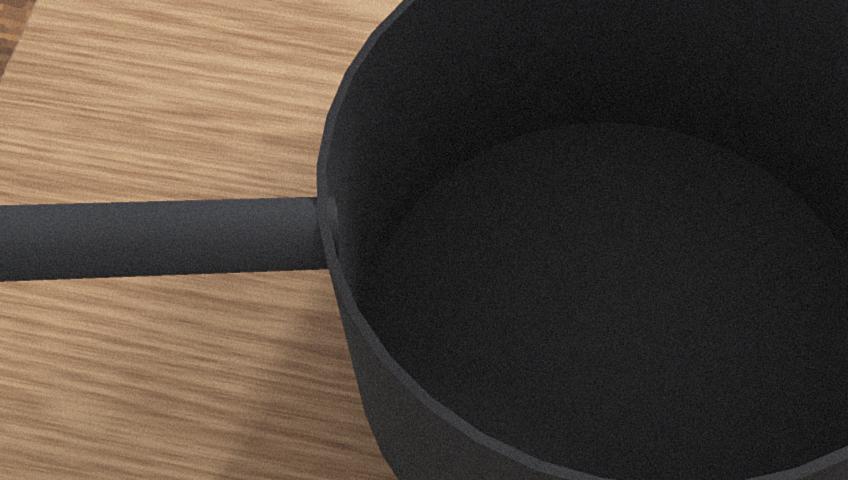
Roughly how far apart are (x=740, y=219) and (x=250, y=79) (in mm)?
208

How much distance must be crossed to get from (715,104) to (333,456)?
0.196 metres

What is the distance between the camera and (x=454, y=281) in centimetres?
50.6

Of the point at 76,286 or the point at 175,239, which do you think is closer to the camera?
the point at 175,239

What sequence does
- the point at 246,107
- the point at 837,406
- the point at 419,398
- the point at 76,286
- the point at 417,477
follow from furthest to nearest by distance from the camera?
the point at 246,107
the point at 76,286
the point at 837,406
the point at 417,477
the point at 419,398

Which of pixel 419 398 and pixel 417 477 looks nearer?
pixel 419 398

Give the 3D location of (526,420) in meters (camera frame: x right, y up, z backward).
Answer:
(0.036, -0.064, -0.477)

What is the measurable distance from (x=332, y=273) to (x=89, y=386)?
0.155 meters

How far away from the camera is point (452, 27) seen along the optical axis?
0.459 m

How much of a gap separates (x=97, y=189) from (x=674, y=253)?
9.01 inches

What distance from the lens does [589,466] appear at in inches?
18.43

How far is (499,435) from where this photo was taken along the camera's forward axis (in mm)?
475

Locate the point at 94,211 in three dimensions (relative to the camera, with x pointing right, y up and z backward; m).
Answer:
(-0.094, 0.008, -0.383)

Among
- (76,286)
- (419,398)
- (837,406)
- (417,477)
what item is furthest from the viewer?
(76,286)

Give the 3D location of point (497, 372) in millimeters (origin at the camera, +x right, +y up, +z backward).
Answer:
(27, -48, -487)

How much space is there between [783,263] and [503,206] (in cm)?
10.8

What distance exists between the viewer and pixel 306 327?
1.652 feet

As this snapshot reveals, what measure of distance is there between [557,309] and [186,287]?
0.142m

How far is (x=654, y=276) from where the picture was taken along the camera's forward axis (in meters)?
0.504

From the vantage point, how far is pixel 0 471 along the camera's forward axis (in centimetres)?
47.9

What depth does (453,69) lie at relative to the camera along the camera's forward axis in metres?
0.478

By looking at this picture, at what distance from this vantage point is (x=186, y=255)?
15.17 inches
